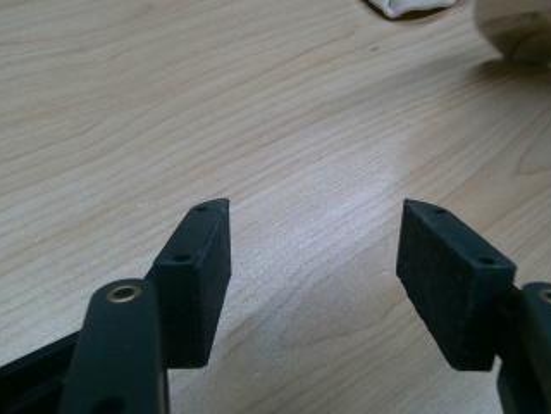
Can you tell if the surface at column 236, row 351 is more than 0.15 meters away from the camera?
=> No
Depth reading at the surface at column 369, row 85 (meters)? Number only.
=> 0.196
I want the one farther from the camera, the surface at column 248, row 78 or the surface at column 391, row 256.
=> surface at column 248, row 78
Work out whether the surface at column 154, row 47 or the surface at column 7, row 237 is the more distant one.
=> surface at column 154, row 47
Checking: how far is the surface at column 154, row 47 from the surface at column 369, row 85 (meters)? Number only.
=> 0.122
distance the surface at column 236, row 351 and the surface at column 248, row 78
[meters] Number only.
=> 0.139
